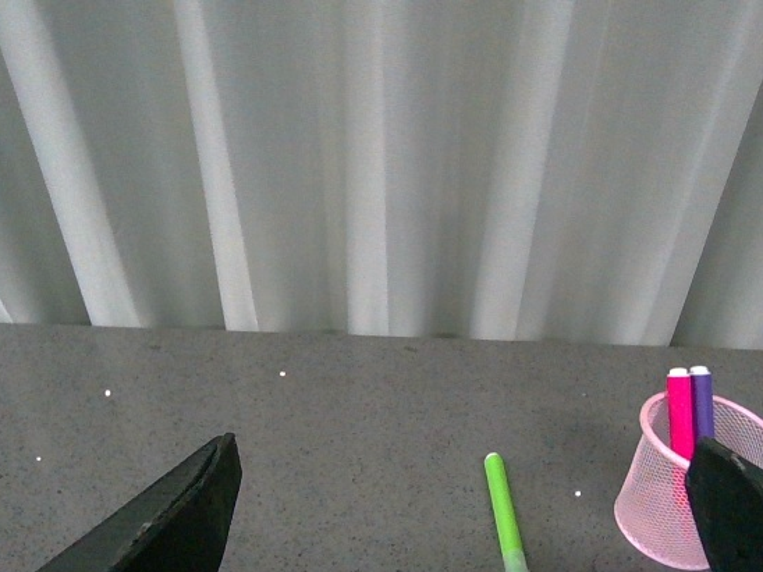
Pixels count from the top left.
Q1. How much space is there between your fingertips and the pink pen?
A. 57.5 cm B. 30.3 cm
A1. B

